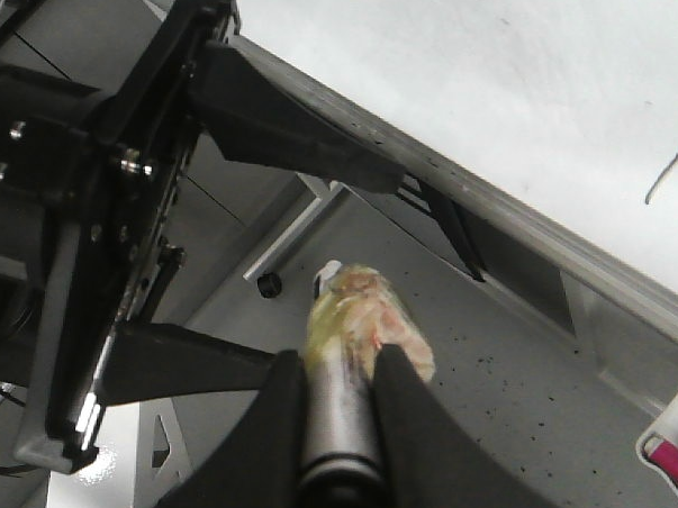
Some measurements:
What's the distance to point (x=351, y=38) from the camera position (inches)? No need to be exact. 14 inches
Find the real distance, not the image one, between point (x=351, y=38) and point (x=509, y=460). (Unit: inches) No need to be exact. 36 inches
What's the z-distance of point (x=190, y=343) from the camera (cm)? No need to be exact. 18 centimetres
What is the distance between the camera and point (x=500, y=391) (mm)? 1086 millimetres
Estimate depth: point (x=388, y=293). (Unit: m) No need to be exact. 0.13 metres
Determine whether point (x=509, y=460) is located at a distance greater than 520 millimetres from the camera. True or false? true
